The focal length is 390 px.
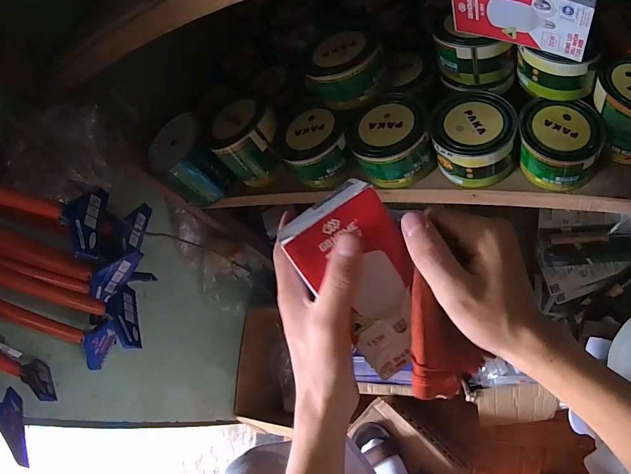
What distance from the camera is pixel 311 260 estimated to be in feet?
0.84

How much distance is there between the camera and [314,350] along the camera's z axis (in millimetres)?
250

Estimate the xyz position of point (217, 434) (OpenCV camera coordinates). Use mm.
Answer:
(-364, 616, 1146)

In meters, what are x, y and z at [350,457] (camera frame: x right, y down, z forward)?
(0.036, 0.320, 0.507)

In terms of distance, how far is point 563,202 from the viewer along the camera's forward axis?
420mm

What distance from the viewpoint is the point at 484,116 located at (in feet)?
1.35

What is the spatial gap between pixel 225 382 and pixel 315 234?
0.71 metres

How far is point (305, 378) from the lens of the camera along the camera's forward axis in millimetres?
260

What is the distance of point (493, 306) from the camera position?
0.22 m

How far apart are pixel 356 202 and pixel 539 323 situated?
0.14 m

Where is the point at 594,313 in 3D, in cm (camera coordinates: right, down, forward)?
(50.8, 13.2, 57.1)

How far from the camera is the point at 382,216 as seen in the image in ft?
0.83

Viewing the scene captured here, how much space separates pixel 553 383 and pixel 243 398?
777 mm

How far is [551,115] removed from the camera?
14.96 inches

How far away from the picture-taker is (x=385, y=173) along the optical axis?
1.537 ft
